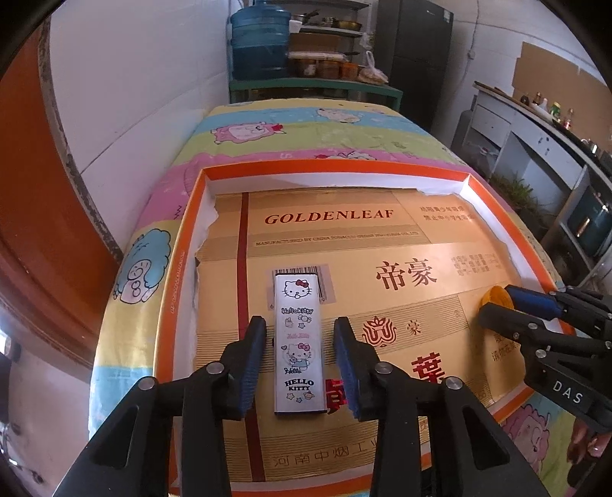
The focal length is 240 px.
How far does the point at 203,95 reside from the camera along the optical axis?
444 millimetres

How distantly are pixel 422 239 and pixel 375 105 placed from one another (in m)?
0.580

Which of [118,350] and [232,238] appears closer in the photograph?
[118,350]

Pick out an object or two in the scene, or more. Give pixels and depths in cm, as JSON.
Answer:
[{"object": "cartoon-print cloth", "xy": [306, 130], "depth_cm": 34.1}, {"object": "orange-rimmed tray", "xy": [174, 268], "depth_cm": 12.1}, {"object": "hello kitty box", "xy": [298, 344], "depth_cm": 11.2}, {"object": "cap", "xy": [493, 300], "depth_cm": 13.2}, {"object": "golden cardboard liner", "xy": [402, 245], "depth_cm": 17.3}]

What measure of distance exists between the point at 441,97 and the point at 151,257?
2.620 metres

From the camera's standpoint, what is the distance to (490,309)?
0.403ft

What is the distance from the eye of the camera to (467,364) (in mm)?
115

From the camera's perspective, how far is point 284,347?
111 millimetres

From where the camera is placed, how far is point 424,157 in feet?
1.027

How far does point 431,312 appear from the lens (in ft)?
0.452

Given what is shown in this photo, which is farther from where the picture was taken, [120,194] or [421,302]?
[120,194]

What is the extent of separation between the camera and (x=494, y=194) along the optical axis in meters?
0.273

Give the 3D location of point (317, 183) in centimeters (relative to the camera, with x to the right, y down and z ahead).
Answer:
(1.5, -7.4, 21.6)

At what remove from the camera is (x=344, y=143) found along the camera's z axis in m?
0.313

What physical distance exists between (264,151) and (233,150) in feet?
0.145

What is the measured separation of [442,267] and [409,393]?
129 mm

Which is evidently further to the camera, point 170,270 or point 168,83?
point 168,83

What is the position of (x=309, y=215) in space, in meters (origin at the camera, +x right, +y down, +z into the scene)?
(0.007, -0.039, 0.194)
